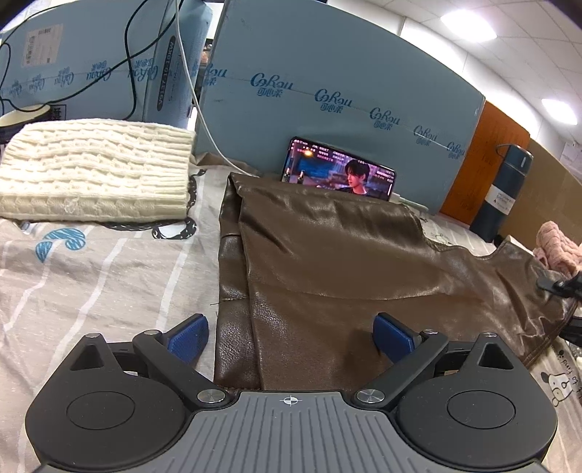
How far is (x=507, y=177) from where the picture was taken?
0.400 metres

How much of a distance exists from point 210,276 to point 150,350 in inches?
3.98

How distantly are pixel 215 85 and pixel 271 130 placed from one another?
94 millimetres

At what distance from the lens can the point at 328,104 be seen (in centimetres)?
31.7

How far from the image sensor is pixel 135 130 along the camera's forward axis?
23.9cm

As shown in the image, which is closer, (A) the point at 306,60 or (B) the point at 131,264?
(B) the point at 131,264

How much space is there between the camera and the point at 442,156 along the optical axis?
1.321 feet

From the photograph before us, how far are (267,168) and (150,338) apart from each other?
0.302 metres

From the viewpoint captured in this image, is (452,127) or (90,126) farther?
(452,127)

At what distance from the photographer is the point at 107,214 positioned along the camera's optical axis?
187mm

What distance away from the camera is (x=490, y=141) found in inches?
16.99

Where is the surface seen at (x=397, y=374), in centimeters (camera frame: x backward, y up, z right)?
(-6.9, -3.7, 3.0)

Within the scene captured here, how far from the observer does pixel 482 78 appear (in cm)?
286.3

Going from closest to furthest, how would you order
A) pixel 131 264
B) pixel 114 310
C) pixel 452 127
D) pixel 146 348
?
pixel 146 348
pixel 114 310
pixel 131 264
pixel 452 127

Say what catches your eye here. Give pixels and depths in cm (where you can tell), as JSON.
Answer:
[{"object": "printed bedsheet", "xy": [91, 291], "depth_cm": 13.0}, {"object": "folded cream knit sweater", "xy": [98, 171], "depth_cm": 19.7}, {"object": "brown leather-look garment", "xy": [346, 262]}, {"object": "phone", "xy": [338, 175], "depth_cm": 34.7}]

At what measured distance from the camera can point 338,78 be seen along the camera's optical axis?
0.299 meters

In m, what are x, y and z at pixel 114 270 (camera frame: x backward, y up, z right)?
(-0.151, -0.014, -0.119)

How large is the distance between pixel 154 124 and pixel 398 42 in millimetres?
339
